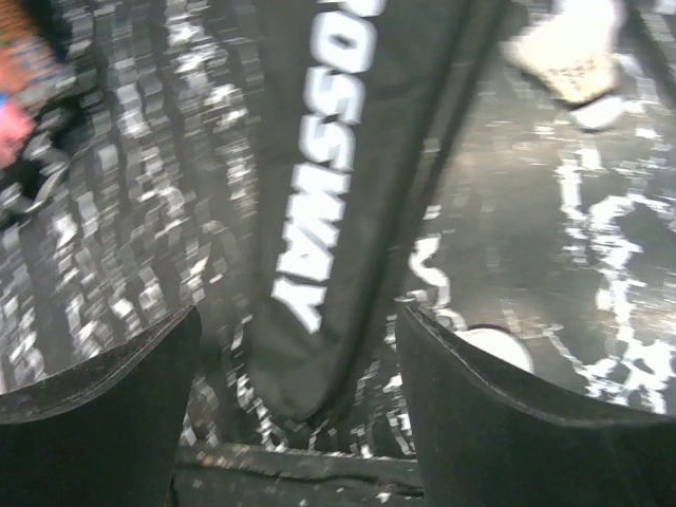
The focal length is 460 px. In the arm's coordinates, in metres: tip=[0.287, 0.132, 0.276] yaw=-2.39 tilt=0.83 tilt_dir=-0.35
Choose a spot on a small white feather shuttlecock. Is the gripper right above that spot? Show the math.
Small white feather shuttlecock: at (560, 50)
Going straight down, the gripper lands at: (442, 240)
Error right in the image ≈ 0.078 m
Error up in the image ≈ 0.142 m
Image right, in the arm's axes = (cos(yaw), sin(yaw)) = (cos(-2.39), sin(-2.39)) = (-0.731, -0.683)
Image up, in the arm's axes = (-sin(yaw), cos(yaw)) = (0.683, -0.731)
Move = error right * image right + error up * image up = 0.078 * (-0.731, -0.683) + 0.142 * (0.683, -0.731) = (0.040, -0.157) m
New position = tip + move = (0.287, 0.132) + (0.040, -0.157) = (0.327, -0.025) m
Distance to move = sqrt(0.040^2 + (-0.157)^2) = 0.162 m
Lined up (within 0.02 m)? 0.162 >= 0.02, so no
